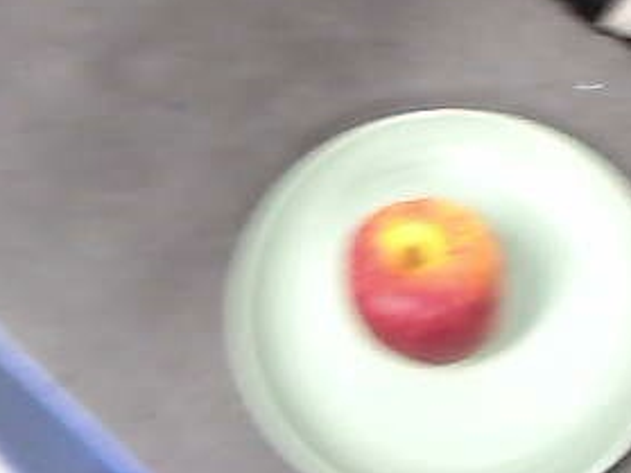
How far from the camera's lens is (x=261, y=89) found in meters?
0.548

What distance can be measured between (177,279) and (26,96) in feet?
0.468

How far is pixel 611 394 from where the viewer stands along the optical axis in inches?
17.68

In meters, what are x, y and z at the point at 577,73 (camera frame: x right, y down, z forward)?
(0.134, -0.083, 0.524)

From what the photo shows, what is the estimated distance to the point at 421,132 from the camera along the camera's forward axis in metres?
0.502

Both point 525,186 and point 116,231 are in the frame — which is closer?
point 525,186

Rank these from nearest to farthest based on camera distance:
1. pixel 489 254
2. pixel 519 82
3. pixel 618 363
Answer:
pixel 489 254
pixel 618 363
pixel 519 82

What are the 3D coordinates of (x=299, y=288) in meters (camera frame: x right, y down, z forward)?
(-0.008, 0.025, 0.493)

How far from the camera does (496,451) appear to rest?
45.4 cm

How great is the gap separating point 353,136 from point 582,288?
0.131 meters

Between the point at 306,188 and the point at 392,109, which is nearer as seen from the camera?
the point at 306,188

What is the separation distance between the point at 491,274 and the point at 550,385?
0.235 feet

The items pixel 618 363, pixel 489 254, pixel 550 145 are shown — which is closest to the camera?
pixel 489 254

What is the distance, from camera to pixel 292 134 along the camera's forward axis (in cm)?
53.5

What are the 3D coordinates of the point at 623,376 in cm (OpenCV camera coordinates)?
(13.8, 6.3, 45.1)

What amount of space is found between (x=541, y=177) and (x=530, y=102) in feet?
0.162

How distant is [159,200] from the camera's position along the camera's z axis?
53.2cm

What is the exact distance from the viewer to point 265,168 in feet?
1.739

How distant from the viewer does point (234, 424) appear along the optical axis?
0.481 metres

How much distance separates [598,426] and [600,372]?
1.05 inches

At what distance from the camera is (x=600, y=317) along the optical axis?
18.42 inches

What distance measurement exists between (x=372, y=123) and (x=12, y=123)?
19.6cm
